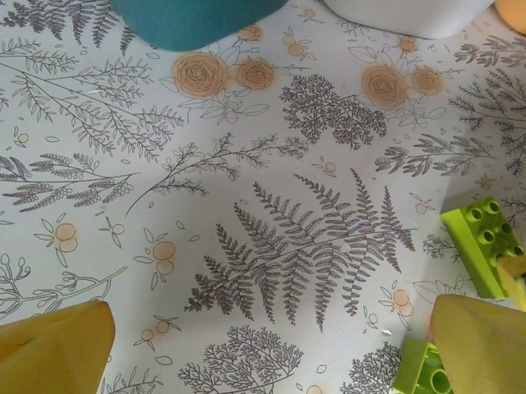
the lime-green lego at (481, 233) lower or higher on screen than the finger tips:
higher
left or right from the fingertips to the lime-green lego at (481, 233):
right
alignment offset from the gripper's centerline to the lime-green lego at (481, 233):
5.5in to the right and 1.6in down
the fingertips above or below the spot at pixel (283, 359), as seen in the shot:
above
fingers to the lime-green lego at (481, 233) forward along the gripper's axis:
4.3in
